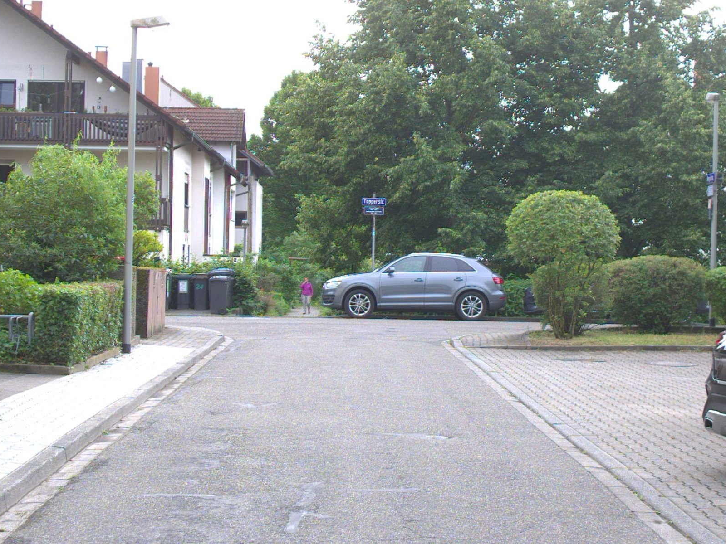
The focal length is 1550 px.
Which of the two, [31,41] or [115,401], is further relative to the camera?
[31,41]

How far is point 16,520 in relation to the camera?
352 inches

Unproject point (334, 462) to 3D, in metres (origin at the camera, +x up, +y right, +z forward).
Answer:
(-1.33, -0.20, 10.91)

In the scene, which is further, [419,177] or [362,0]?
[362,0]

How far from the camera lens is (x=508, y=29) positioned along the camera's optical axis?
40913mm

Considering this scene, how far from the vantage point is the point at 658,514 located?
31.0ft

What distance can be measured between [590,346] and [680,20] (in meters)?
17.8

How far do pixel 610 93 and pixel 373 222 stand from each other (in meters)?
7.67

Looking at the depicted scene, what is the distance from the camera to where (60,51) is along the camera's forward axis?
176 ft

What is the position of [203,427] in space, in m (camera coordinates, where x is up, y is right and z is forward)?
(-1.32, -1.37, 13.29)

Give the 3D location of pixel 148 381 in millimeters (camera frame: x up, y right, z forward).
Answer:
(-1203, -2376, 17190)

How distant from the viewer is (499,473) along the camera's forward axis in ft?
35.4

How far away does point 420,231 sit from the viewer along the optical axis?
1650 inches

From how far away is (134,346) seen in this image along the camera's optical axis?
69.1ft

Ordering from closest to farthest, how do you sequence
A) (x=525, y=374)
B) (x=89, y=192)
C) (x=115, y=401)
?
(x=115, y=401), (x=525, y=374), (x=89, y=192)

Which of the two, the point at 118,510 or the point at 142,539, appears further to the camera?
the point at 118,510

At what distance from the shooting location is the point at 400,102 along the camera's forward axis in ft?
127

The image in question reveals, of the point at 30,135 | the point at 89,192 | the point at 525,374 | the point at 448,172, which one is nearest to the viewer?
the point at 525,374

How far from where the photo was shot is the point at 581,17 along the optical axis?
41386 mm

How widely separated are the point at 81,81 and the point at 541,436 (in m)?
42.7

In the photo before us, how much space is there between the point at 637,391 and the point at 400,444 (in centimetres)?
658

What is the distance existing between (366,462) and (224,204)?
63077 mm

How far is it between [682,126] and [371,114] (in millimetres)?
7776
